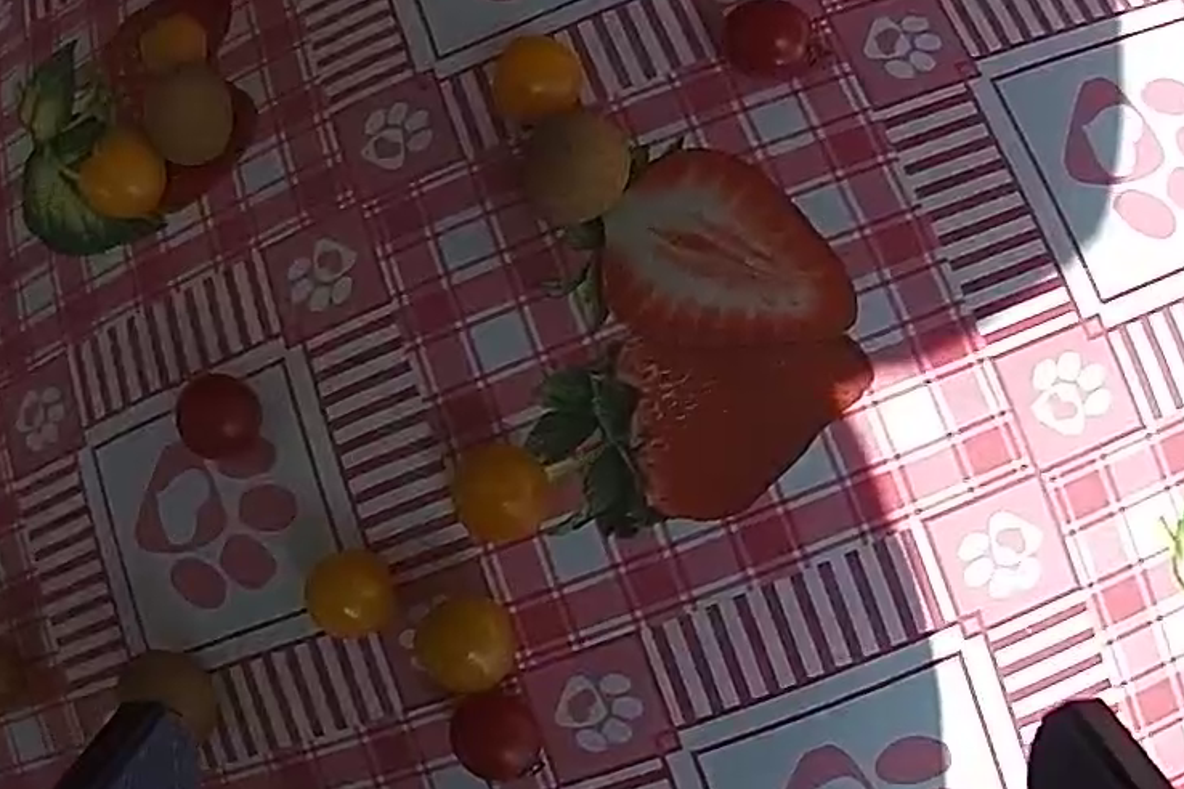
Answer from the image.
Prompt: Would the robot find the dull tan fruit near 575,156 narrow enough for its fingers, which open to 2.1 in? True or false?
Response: true

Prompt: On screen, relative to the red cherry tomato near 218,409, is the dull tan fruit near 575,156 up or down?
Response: up

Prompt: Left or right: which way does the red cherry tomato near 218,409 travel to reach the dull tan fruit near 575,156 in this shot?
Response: right

